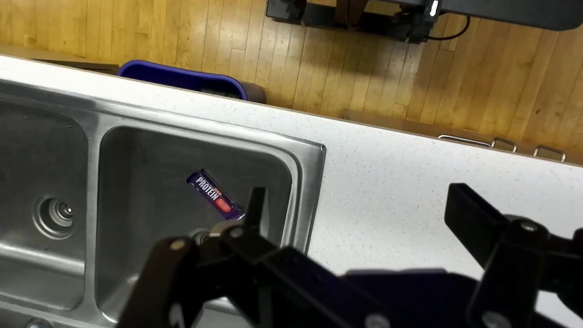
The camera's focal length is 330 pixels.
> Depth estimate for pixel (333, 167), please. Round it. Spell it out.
Fifty-six centimetres.
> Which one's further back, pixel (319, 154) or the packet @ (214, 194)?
The packet @ (214, 194).
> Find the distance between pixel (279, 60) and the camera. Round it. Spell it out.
One hundred thirty-seven centimetres.
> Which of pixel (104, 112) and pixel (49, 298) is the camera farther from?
Pixel (49, 298).
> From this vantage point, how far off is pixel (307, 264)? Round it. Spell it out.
Nine centimetres.
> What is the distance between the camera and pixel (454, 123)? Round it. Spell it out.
One hundred thirty-five centimetres.
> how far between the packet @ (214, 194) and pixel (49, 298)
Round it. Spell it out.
Forty-three centimetres.
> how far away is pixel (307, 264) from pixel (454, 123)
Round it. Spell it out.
One hundred forty-two centimetres.
